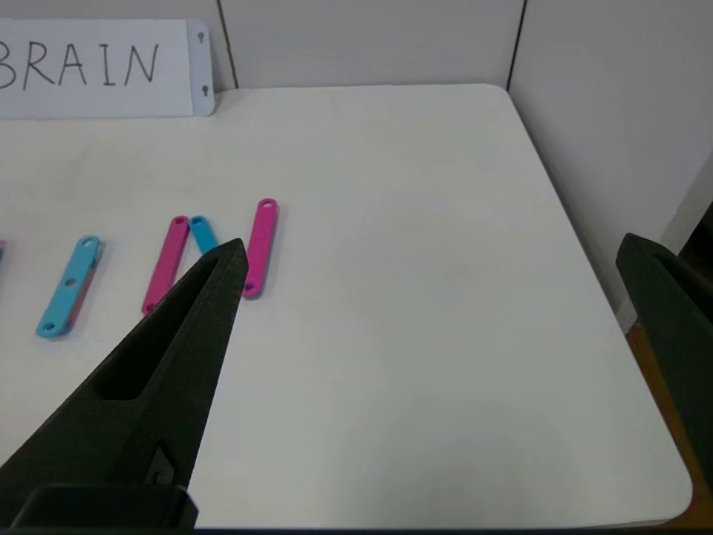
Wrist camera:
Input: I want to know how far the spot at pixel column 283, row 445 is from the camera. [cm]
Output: about 34.9 centimetres
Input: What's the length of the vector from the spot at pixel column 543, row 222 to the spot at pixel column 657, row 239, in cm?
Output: about 11.9 centimetres
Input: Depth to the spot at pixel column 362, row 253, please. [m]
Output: about 0.479 metres
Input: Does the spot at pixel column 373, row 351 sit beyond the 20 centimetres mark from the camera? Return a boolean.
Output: true
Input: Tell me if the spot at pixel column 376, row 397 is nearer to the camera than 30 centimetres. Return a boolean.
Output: false
